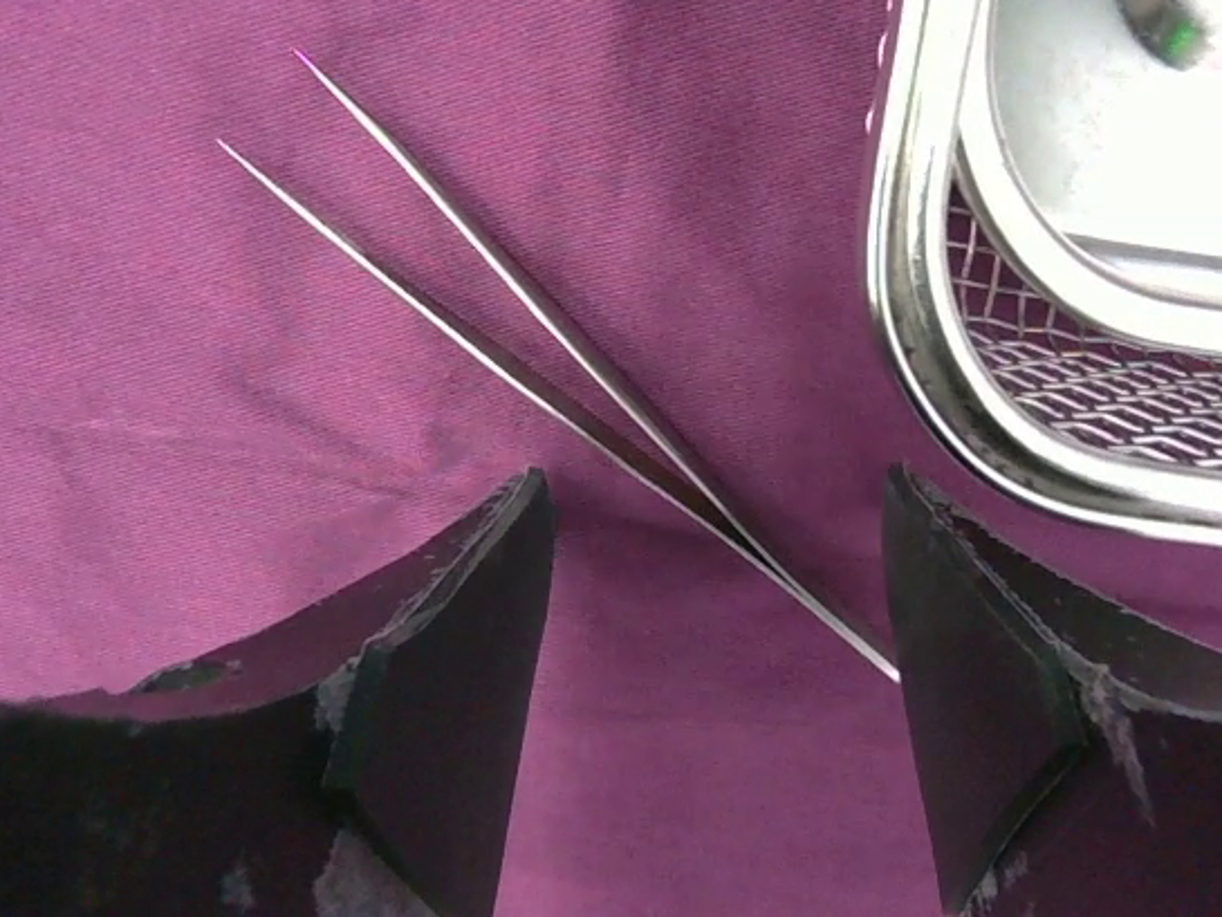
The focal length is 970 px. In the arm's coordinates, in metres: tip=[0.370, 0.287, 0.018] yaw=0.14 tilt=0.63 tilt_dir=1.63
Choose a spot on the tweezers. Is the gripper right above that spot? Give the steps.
Tweezers: at (671, 478)
Where the gripper would land: (712, 481)
Gap right in the picture ~ -0.007 m
Gap up in the picture ~ 0.001 m
Picture right, in the arm's axes = (cos(yaw), sin(yaw)) = (cos(0.14), sin(0.14)) = (0.990, 0.140)
Picture up, in the arm's axes = (-sin(yaw), cos(yaw)) = (-0.140, 0.990)
Move = gap right * picture right + gap up * picture up = -0.007 * (0.990, 0.140) + 0.001 * (-0.140, 0.990) = (-0.007, 0.000) m
New position = tip + move = (0.370, 0.287) + (-0.007, 0.000) = (0.363, 0.287) m
Distance to move = sqrt((-0.007)**2 + 0.000**2) = 0.007 m
Lined up (within 0.02 m)? 0.007 < 0.02, so yes
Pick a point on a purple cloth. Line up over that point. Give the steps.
Purple cloth: at (131, 424)
Where the gripper would land: (712, 481)
Gap right in the picture ~ -0.090 m
Gap up in the picture ~ 0.011 m
Picture right, in the arm's axes = (cos(yaw), sin(yaw)) = (cos(0.14), sin(0.14)) = (0.990, 0.140)
Picture up, in the arm's axes = (-sin(yaw), cos(yaw)) = (-0.140, 0.990)
Move = gap right * picture right + gap up * picture up = -0.090 * (0.990, 0.140) + 0.011 * (-0.140, 0.990) = (-0.091, -0.002) m
New position = tip + move = (0.370, 0.287) + (-0.091, -0.002) = (0.279, 0.285) m
Distance to move = sqrt((-0.091)**2 + (-0.002)**2) = 0.091 m
Lined up before the move (within 0.02 m)? 0.091 >= 0.02, so no
